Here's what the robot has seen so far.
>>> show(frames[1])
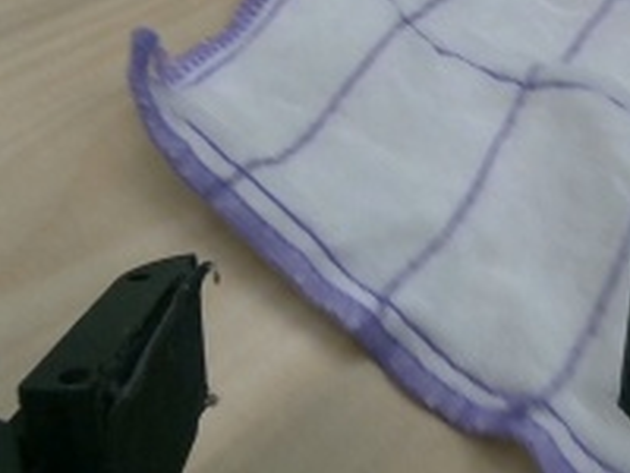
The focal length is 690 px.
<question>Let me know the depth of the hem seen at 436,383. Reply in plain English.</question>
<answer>The estimated depth of the hem seen at 436,383 from the camera is 146 mm.</answer>
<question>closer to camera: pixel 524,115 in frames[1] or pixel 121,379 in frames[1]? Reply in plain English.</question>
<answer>Measured from the camera, the closer of pixel 524,115 in frames[1] and pixel 121,379 in frames[1] is pixel 121,379 in frames[1].</answer>
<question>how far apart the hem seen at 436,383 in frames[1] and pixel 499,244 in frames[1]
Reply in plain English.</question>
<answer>A string stretched from the hem seen at 436,383 in frames[1] to pixel 499,244 in frames[1] would measure 42 mm.</answer>
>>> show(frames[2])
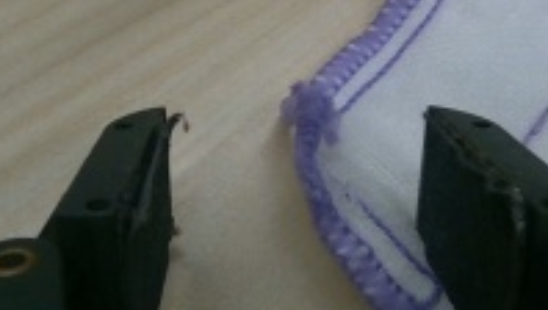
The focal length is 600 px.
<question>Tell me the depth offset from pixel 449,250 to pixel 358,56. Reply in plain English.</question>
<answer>From the viewpoint, pixel 358,56 is farther than pixel 449,250 by approximately 41 mm.</answer>
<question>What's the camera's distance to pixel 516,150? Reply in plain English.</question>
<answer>The camera is separated from pixel 516,150 by 85 mm.</answer>
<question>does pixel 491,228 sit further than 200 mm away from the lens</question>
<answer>no</answer>
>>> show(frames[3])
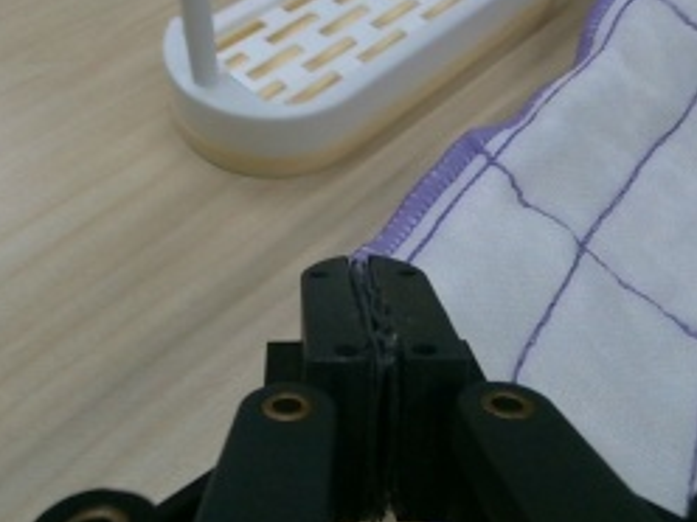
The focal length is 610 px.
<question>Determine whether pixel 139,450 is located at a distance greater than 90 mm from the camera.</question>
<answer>yes</answer>
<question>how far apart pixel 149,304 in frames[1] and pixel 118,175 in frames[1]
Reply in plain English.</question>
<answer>The distance of pixel 149,304 in frames[1] from pixel 118,175 in frames[1] is about 90 mm.</answer>
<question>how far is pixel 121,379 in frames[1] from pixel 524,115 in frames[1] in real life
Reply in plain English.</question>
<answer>The distance separating pixel 524,115 in frames[1] and pixel 121,379 in frames[1] is roughly 153 mm.</answer>
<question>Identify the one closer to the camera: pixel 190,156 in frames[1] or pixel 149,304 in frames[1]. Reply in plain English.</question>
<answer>In the comparison between pixel 190,156 in frames[1] and pixel 149,304 in frames[1], the closer to the camera is pixel 149,304 in frames[1].</answer>
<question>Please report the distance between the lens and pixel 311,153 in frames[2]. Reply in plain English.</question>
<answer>The range from the camera to pixel 311,153 in frames[2] is 124 mm.</answer>
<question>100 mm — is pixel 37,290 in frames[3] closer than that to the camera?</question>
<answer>no</answer>
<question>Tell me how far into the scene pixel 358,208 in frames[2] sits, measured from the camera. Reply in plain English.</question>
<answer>The photo places pixel 358,208 in frames[2] at a depth of 123 mm.</answer>
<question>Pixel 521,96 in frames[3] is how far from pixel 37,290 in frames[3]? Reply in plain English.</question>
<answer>Pixel 37,290 in frames[3] and pixel 521,96 in frames[3] sit about 163 mm from each other.</answer>
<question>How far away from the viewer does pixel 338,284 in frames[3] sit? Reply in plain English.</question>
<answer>The camera's distance to pixel 338,284 in frames[3] comes out to 98 mm.</answer>
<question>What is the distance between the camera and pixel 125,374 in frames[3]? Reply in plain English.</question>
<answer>Measured from the camera, pixel 125,374 in frames[3] is 147 mm away.</answer>
